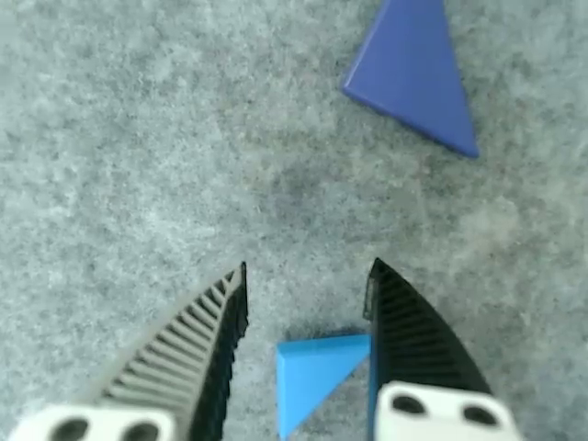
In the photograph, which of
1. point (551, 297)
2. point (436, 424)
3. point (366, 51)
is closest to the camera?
point (436, 424)

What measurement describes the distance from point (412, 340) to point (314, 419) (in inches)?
3.09

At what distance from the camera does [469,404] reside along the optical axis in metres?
0.076

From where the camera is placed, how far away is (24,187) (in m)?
0.134

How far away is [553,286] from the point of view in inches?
5.80

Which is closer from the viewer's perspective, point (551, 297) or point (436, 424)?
point (436, 424)

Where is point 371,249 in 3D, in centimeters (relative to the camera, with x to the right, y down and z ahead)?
(2.7, 1.0, 14.3)

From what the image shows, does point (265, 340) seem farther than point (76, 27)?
Yes

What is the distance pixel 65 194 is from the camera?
134 millimetres

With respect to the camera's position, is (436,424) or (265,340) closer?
(436,424)

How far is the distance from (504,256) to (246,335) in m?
0.094

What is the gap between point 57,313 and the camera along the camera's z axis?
0.474ft

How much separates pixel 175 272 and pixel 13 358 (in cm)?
6.7

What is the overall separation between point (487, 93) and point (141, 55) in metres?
0.109

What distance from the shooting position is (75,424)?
69 millimetres

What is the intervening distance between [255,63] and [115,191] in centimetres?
6.1

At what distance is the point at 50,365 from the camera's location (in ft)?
0.486

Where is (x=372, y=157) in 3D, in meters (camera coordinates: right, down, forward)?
(0.026, -0.021, 0.136)

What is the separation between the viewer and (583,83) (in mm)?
134

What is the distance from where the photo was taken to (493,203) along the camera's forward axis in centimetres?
14.0

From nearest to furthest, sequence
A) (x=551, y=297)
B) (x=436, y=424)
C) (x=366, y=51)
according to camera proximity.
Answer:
(x=436, y=424), (x=366, y=51), (x=551, y=297)

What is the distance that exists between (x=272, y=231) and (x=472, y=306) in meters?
0.076

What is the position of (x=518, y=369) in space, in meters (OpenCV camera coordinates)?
(0.083, 0.055, 0.154)
